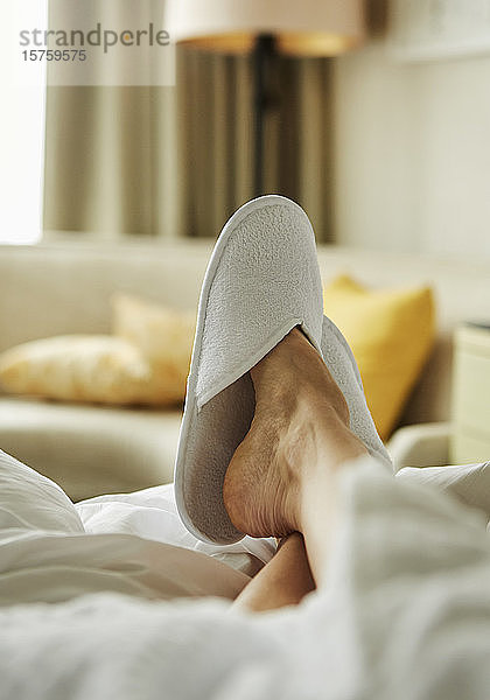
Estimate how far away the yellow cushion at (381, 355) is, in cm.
217.4
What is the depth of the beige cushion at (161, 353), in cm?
235.7
